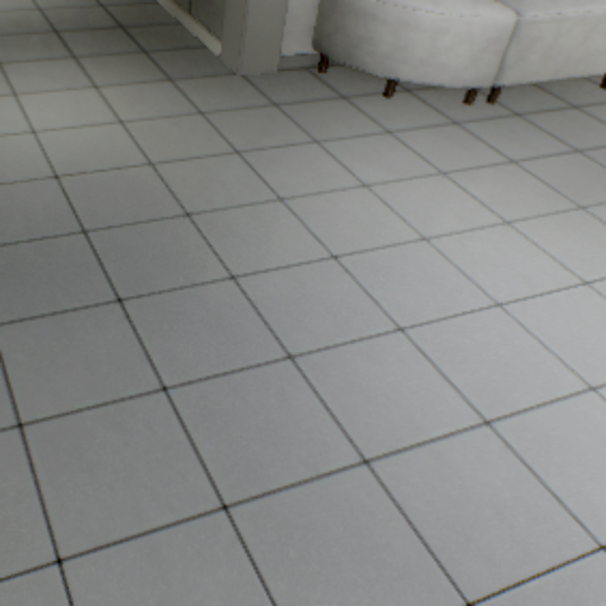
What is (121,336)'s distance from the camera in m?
2.49

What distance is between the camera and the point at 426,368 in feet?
8.79

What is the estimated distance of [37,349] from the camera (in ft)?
7.73

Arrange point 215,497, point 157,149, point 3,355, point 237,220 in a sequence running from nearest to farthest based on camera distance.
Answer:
point 215,497, point 3,355, point 237,220, point 157,149

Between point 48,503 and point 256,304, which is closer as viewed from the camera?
point 48,503

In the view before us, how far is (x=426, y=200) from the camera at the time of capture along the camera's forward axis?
367 cm

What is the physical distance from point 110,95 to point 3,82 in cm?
67

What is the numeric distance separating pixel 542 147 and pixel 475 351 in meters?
2.07

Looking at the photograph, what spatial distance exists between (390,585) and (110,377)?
1.11 meters

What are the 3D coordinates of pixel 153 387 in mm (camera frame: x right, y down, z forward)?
(-531, 293, 2331)

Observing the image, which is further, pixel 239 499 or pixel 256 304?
pixel 256 304

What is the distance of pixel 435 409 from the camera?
2523mm

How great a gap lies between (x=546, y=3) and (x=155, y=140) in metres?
2.59

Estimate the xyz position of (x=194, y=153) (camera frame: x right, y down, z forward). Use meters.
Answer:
(-0.61, -0.81, 3.66)

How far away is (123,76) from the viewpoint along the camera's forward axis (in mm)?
4300

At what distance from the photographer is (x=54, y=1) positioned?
5.22 m

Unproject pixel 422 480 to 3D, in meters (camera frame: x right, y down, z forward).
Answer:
(0.35, 0.56, 2.27)

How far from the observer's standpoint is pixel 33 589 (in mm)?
1710

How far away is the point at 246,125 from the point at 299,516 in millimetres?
2592

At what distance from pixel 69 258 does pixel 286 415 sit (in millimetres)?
1167

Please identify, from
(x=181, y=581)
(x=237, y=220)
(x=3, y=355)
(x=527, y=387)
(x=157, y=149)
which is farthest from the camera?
(x=157, y=149)

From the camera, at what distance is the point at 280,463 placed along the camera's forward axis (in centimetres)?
220

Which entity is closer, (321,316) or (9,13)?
(321,316)
